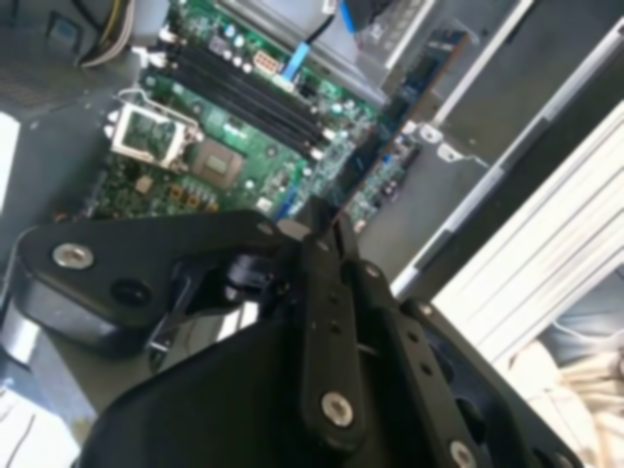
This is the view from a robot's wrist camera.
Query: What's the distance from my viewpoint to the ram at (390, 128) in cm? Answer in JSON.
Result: {"result_cm": 14.1}
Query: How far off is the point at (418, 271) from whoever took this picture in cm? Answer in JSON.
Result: {"result_cm": 24.2}
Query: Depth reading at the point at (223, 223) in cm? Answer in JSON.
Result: {"result_cm": 10.4}
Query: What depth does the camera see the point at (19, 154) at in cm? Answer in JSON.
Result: {"result_cm": 22.1}
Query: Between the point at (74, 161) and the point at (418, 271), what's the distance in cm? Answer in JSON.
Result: {"result_cm": 27.4}
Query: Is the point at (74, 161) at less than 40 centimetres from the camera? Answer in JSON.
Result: {"result": true}
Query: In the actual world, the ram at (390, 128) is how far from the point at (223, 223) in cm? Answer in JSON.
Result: {"result_cm": 7.4}
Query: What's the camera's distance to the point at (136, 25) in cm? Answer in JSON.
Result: {"result_cm": 31.7}
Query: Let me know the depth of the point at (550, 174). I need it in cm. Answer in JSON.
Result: {"result_cm": 20.5}
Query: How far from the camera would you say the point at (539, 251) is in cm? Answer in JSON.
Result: {"result_cm": 43.8}
